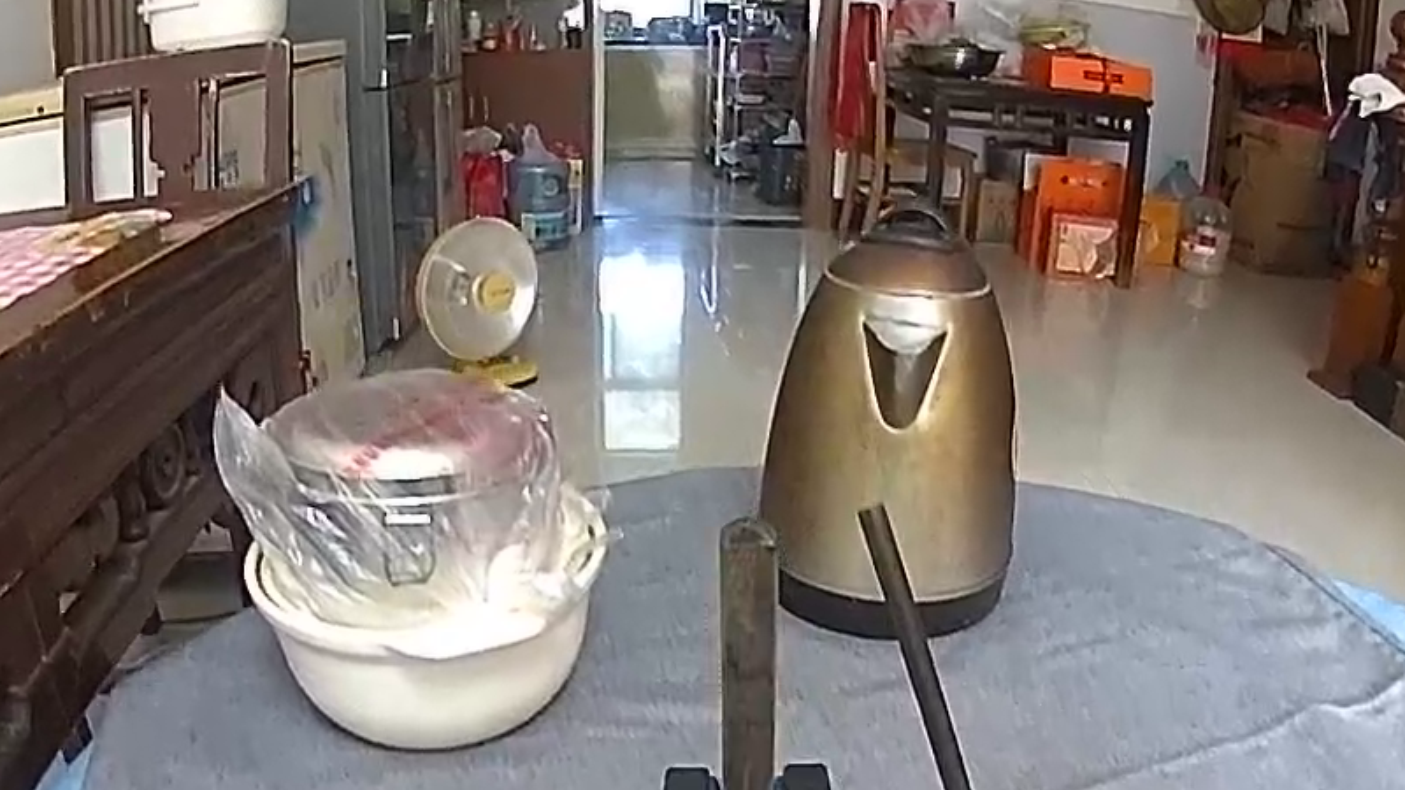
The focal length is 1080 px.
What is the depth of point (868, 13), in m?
4.091
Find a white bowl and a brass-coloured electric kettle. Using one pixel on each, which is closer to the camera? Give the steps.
White bowl: pixel (469, 682), depth ≈ 47.9 cm
Brass-coloured electric kettle: pixel (900, 357), depth ≈ 55.0 cm
Depths: 47.9 < 55.0
Closer to the camera: white bowl
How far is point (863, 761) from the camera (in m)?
0.508
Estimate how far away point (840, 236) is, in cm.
430.3
